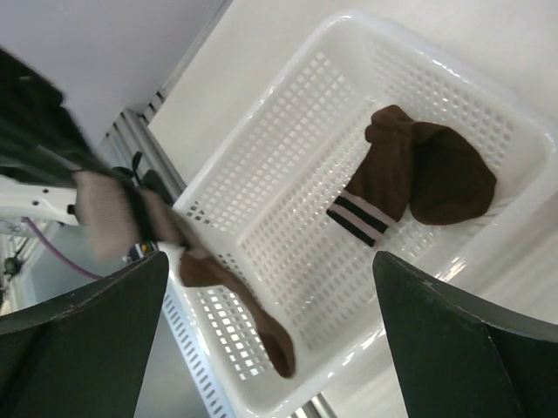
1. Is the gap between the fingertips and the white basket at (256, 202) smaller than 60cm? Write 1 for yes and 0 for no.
1
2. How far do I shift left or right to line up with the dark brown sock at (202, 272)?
Left: 3.3cm
